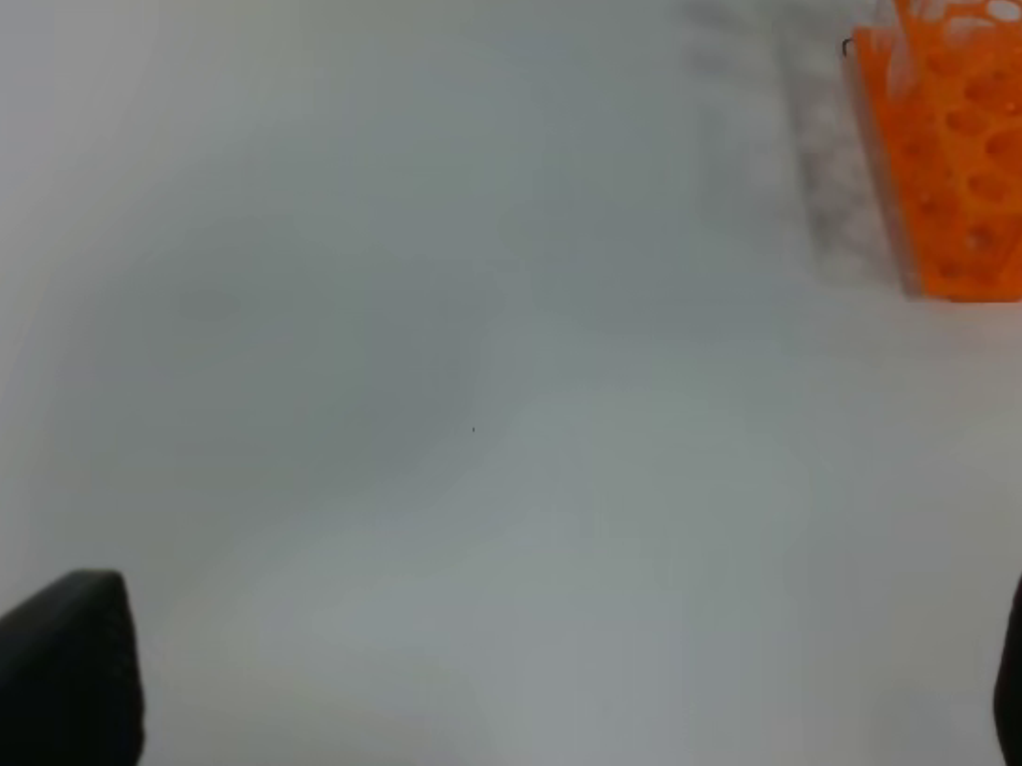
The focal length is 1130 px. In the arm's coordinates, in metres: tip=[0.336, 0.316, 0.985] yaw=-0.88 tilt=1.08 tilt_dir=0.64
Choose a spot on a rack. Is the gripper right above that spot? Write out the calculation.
Rack: pixel (1007, 157)
Spot straight below the gripper: below the picture
Offset right in the picture ~ 0.178 m
Offset up in the picture ~ 0.256 m
Picture right, in the arm's axes = (cos(yaw), sin(yaw)) = (cos(-0.88), sin(-0.88)) = (0.637, -0.771)
Picture up, in the arm's axes = (-sin(yaw), cos(yaw)) = (0.771, 0.637)
Move = offset right * picture right + offset up * picture up = 0.178 * (0.637, -0.771) + 0.256 * (0.771, 0.637) = (0.311, 0.026) m
Goal = tip + move = (0.336, 0.316) + (0.311, 0.026) = (0.647, 0.342) m
Length of the move = sqrt(0.311**2 + 0.026**2) = 0.312 m
Lined up (within 0.02 m)? 0.312 >= 0.02, so no
